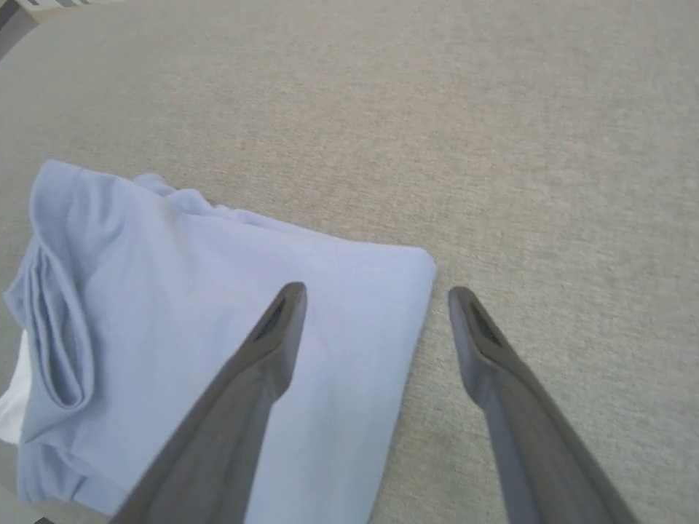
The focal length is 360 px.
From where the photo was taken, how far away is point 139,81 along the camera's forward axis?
0.33 metres

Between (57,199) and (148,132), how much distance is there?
114 millimetres

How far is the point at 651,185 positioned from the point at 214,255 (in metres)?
0.23

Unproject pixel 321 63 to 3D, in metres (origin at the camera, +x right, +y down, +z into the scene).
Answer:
(-0.021, -0.150, 0.272)

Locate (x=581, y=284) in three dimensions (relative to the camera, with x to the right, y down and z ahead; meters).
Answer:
(0.111, 0.011, 0.167)

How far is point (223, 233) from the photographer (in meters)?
0.20

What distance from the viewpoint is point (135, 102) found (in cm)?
31.4

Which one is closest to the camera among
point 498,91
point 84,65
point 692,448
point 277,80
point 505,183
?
point 692,448

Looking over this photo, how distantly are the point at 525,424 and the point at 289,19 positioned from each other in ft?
1.15

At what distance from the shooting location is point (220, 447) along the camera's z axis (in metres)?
0.06

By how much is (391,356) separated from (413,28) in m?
0.24

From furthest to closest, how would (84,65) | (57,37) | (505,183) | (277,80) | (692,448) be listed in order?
(57,37)
(84,65)
(277,80)
(505,183)
(692,448)

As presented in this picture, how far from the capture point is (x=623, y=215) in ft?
0.57

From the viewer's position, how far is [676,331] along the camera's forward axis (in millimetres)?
150

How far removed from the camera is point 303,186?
0.753ft

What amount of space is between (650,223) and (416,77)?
0.16m

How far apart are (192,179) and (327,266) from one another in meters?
0.14

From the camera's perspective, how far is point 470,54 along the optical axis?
0.24 meters

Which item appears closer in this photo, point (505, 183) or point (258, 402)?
point (258, 402)

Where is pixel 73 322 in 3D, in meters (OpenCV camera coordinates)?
(-0.143, 0.031, 0.189)

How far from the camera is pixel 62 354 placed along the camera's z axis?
18.2cm

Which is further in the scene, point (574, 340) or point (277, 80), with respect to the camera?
point (277, 80)

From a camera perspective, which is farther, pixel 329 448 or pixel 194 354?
pixel 194 354
